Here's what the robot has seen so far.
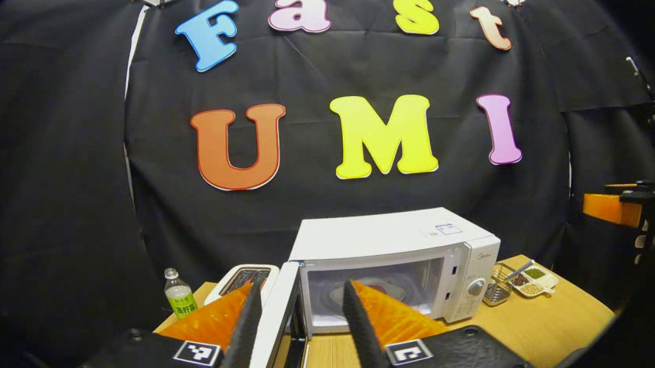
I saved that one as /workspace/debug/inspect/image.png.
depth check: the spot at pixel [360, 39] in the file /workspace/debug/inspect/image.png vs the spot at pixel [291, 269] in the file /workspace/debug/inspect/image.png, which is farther spot at pixel [360, 39] in the file /workspace/debug/inspect/image.png
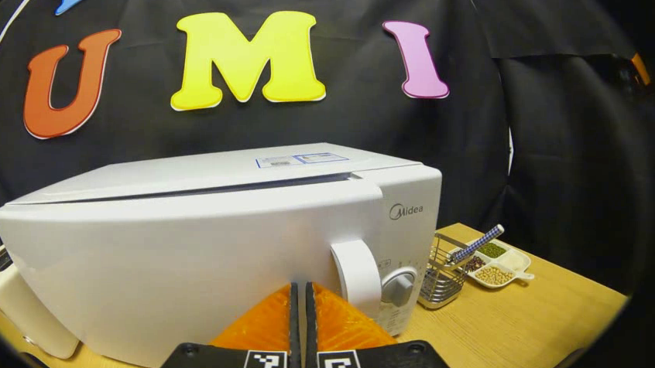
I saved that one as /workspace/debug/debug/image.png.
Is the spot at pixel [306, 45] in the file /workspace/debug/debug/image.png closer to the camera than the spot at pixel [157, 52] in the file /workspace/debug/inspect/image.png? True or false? True
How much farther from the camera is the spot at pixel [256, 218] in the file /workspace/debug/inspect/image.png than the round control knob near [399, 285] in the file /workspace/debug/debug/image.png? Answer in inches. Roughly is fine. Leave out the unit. 21
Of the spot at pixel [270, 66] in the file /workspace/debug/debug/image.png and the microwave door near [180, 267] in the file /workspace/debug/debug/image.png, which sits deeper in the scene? spot at pixel [270, 66] in the file /workspace/debug/debug/image.png
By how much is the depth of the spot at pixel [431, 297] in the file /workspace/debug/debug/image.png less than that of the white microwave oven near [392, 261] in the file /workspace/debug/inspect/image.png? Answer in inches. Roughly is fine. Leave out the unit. 4
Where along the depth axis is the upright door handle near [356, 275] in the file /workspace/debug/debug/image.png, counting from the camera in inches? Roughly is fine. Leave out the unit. 5
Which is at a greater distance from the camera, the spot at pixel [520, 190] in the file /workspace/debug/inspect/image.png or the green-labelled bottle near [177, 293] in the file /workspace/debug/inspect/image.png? spot at pixel [520, 190] in the file /workspace/debug/inspect/image.png
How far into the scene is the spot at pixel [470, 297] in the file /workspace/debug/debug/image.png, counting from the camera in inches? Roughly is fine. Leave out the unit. 12
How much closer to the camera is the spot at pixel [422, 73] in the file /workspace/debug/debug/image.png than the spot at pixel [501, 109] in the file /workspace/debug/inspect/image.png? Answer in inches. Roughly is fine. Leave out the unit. 5
